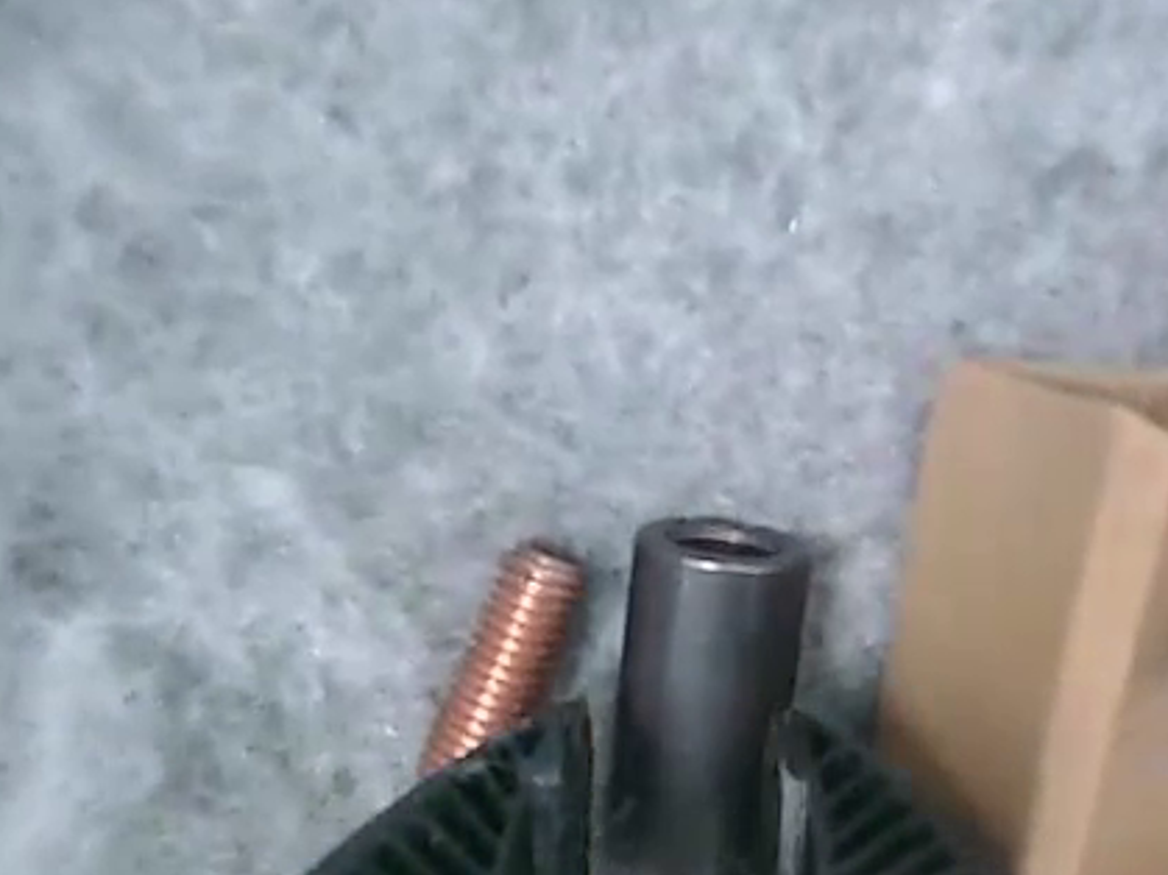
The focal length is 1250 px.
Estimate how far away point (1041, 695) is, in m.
0.106
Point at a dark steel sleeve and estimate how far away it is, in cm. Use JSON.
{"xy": [703, 700], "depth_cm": 12.3}
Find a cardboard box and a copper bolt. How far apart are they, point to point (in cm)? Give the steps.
Cardboard box: pixel (1024, 631), depth ≈ 11.0 cm
Copper bolt: pixel (497, 659), depth ≈ 12.6 cm
Gap across the image ≈ 4.9 cm
Depth gap = 12.6 - 11.0 = 1.6 cm
Distance = √(gap across the image² + depth gap²) = √(4.9² + 1.6²) = 5.2 cm
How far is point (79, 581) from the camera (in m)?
0.124
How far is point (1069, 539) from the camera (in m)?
0.103
